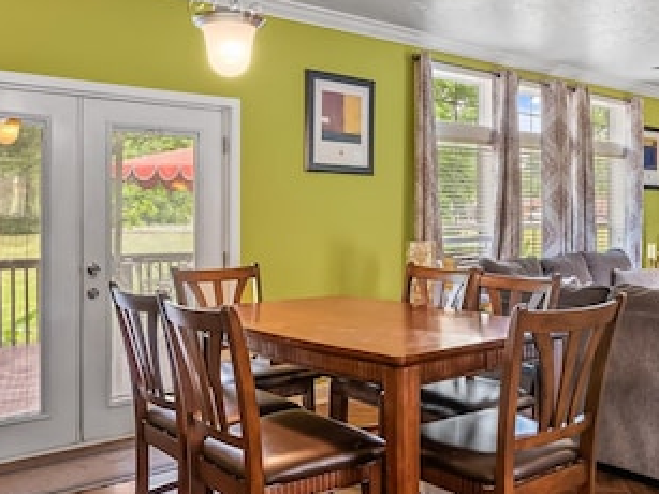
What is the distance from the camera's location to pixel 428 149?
5624mm

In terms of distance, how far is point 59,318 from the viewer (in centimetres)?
411

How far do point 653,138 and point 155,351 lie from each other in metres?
7.00

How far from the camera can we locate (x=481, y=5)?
4.73 meters

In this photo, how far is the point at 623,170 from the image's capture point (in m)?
7.53

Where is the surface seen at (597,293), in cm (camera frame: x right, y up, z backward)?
(117, -20, -314)

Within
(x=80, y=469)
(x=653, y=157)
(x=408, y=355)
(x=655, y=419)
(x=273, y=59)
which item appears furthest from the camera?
(x=653, y=157)

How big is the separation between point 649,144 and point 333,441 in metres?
6.78

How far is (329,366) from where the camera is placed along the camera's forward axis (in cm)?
223

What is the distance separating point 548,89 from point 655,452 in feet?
13.2

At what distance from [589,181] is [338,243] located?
3.02 m

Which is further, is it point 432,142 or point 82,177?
point 432,142

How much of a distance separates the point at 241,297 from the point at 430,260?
209 cm

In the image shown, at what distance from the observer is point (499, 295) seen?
370cm

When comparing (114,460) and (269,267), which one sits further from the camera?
(269,267)

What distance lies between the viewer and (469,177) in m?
6.16

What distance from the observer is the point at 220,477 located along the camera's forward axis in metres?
2.19

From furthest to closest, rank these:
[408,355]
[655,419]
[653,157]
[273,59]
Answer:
1. [653,157]
2. [273,59]
3. [655,419]
4. [408,355]

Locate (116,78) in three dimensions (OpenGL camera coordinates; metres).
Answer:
(-1.17, 0.94, -4.21)

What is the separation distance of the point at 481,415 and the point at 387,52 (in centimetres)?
361

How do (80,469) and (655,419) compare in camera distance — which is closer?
(655,419)

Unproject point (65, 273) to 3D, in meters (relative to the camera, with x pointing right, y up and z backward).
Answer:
(-1.40, -0.14, -4.11)

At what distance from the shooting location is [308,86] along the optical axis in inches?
197
